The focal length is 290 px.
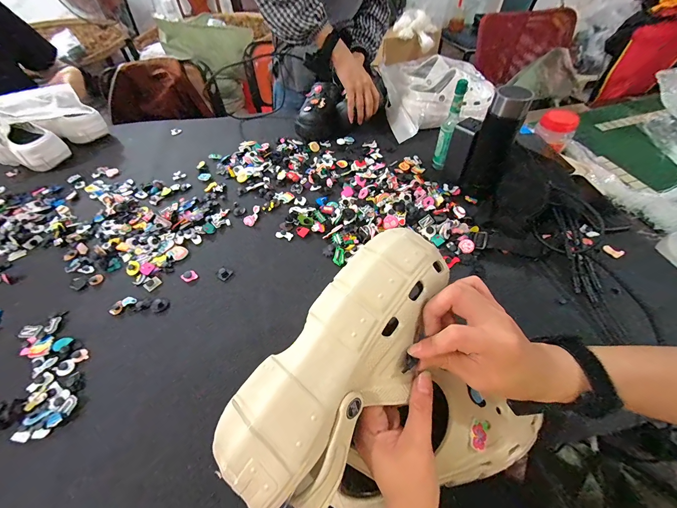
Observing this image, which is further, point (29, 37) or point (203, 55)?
point (203, 55)

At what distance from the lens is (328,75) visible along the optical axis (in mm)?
705

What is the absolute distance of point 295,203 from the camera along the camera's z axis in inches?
24.91

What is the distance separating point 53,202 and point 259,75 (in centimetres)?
108.5

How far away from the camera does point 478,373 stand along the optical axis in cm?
23.2

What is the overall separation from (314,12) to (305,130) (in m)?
0.247

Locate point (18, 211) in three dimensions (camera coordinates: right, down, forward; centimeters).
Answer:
(-68.2, -9.1, 61.8)

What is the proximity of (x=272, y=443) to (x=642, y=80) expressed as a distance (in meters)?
1.674

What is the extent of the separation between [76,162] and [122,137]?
0.144 m

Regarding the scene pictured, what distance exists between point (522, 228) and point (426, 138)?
0.387 meters

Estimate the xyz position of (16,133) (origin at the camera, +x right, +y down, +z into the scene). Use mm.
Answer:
(-828, -310, 744)

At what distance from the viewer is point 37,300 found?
19.24 inches

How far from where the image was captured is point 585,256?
495mm

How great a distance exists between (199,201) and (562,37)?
192.1 cm

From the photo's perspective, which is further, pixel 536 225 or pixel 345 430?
pixel 536 225

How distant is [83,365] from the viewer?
424 millimetres

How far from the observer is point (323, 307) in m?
0.231

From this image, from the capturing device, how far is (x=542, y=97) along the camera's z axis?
130.3 centimetres

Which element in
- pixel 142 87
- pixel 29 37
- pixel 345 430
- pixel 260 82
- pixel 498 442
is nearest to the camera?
pixel 345 430

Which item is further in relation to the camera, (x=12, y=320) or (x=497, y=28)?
(x=497, y=28)

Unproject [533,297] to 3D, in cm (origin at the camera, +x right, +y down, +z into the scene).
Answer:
(32.5, 7.3, 48.5)

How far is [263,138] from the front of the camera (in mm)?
810

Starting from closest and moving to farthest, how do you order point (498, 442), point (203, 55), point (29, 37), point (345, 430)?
point (345, 430)
point (498, 442)
point (29, 37)
point (203, 55)
